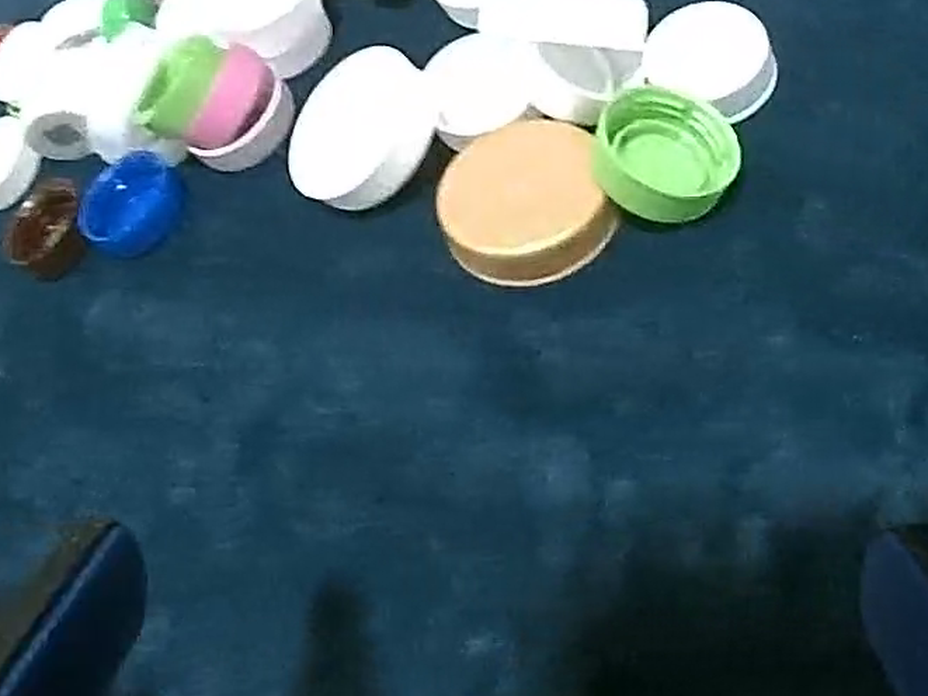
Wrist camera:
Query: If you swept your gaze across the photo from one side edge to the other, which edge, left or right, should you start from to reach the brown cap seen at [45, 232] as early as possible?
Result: left
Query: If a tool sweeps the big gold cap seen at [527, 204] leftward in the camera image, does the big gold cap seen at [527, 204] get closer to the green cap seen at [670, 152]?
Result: no
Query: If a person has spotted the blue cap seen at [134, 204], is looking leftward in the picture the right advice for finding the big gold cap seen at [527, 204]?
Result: no
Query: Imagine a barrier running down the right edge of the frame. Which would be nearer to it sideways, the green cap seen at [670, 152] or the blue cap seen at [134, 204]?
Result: the green cap
